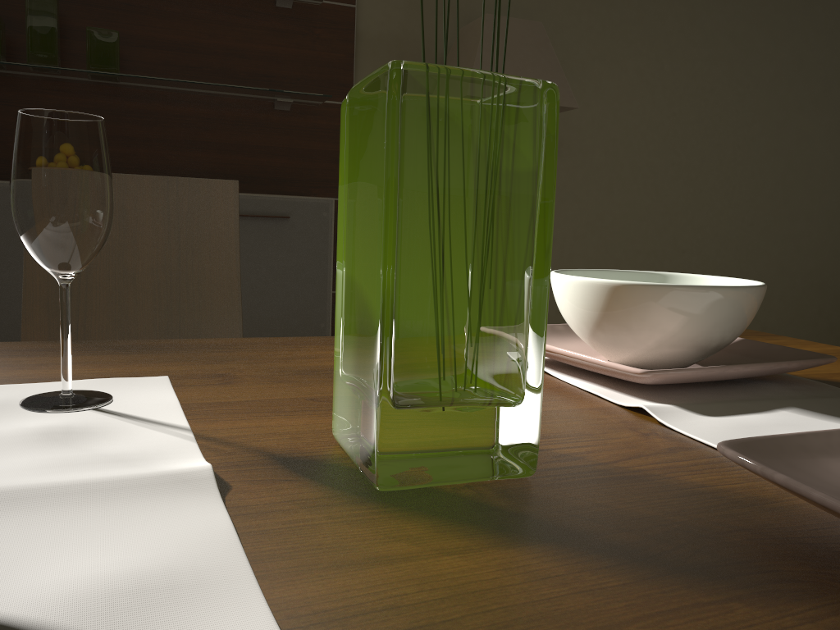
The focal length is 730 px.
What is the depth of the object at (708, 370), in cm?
83.8
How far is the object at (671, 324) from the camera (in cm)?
83.3
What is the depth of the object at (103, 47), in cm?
264.2
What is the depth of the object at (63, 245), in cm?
58.8
